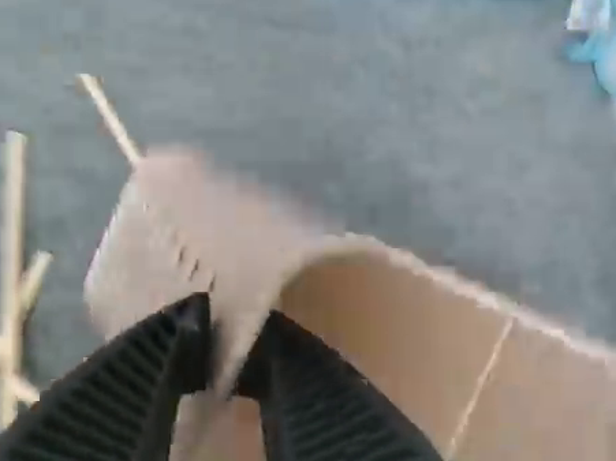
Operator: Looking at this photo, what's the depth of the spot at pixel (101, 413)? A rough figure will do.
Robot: Around 9 centimeters
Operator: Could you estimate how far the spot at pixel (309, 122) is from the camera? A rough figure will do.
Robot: Around 37 centimeters
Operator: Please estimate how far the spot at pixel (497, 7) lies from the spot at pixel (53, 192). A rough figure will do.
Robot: Around 35 centimeters
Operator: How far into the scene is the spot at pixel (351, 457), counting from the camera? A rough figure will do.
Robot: Around 9 centimeters
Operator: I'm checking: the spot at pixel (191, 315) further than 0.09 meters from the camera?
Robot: Yes
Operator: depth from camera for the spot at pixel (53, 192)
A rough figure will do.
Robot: Around 30 centimeters
